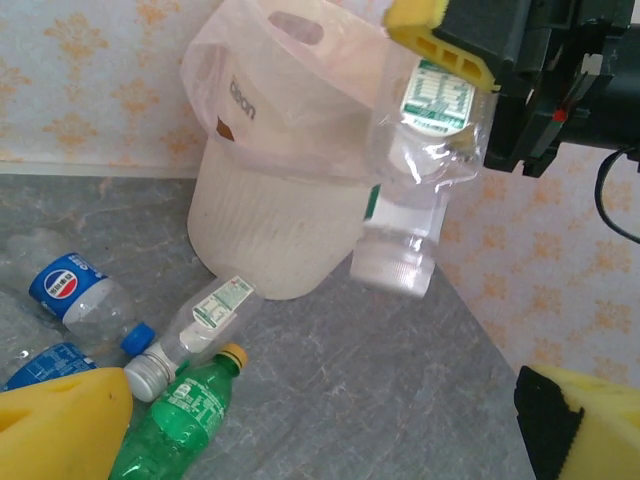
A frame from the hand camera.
1. Report the depth value at the green bottle at (175, 415). I need it in m. Roughly is fine. Leave out the unit.
0.33
2. How far back from the lens is the spot at (590, 135)? I need it in m. Roughly is fine. Leave out the unit.
0.19
3. is the spot at (473, 117) further away than 0.3 m from cam
Return a boolean.
false
